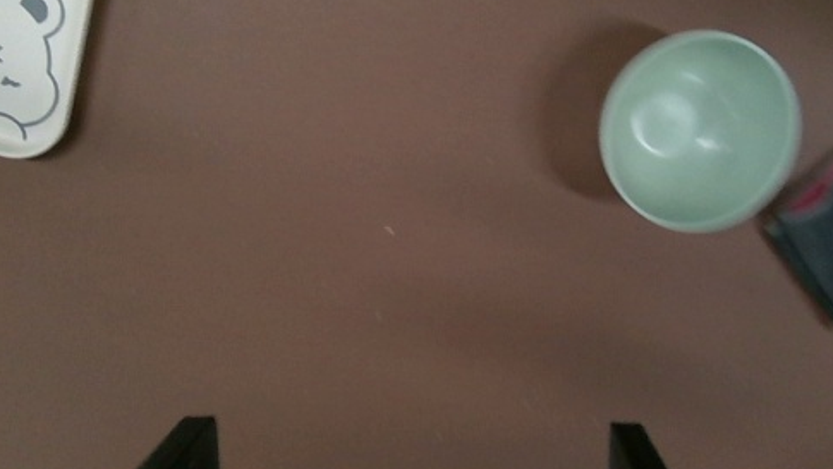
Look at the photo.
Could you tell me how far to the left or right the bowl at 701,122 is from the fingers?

Right: 171 millimeters

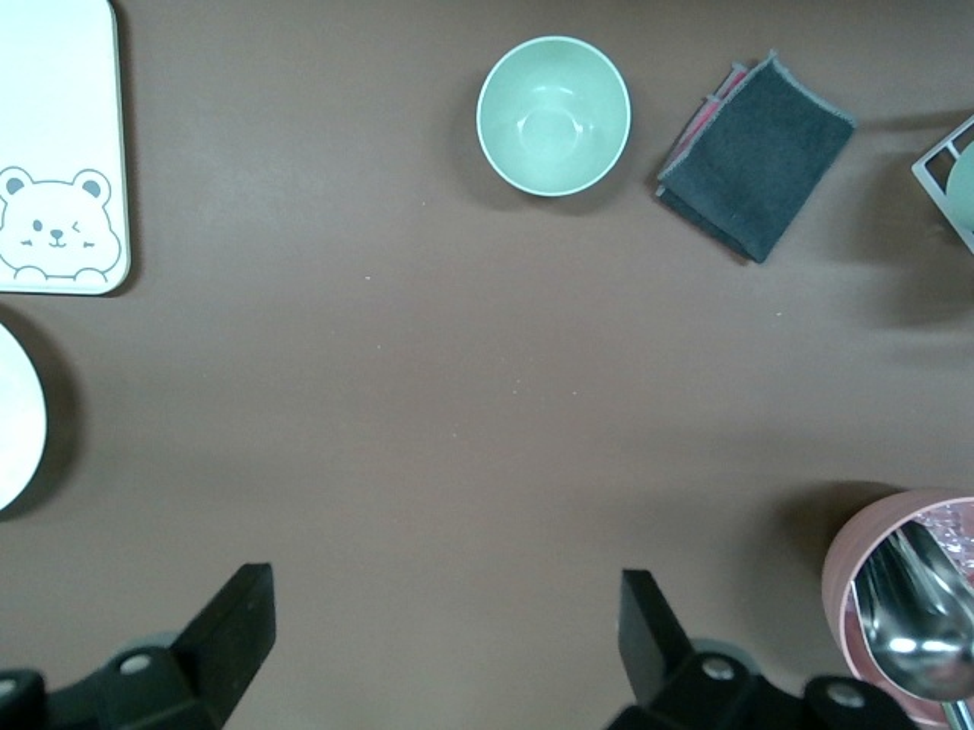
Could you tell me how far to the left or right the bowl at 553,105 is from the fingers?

Right: 66 millimeters

